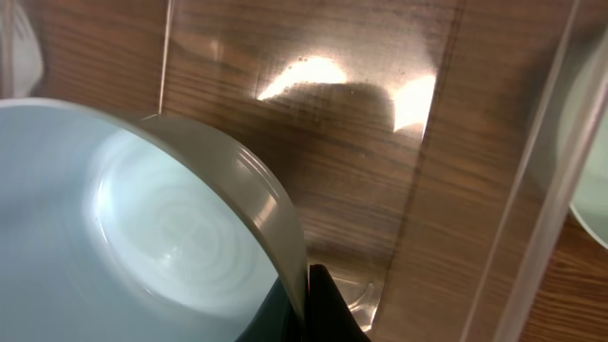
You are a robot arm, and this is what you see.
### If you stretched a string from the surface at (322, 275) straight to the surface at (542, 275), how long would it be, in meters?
Around 0.174 m, point to point.

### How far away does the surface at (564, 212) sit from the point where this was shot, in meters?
About 0.175 m.

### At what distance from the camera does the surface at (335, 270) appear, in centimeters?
Close to 19.8 cm.

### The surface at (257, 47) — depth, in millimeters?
The camera is 180 mm from the surface at (257, 47).

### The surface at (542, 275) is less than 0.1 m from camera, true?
no

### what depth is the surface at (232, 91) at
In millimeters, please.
Estimated at 186 mm.

